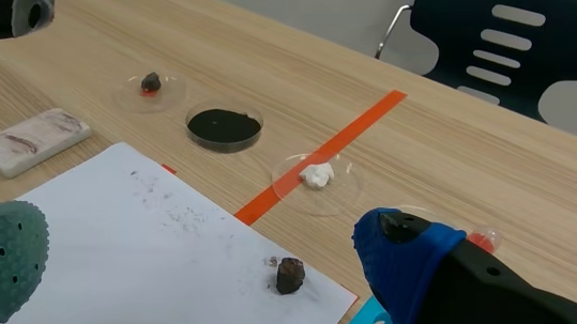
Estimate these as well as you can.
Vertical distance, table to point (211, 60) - 0.00 m
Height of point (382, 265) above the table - 0.21 m
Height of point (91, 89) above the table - 0.00 m
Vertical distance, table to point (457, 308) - 0.22 m
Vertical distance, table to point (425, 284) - 0.21 m
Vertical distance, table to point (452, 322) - 0.22 m
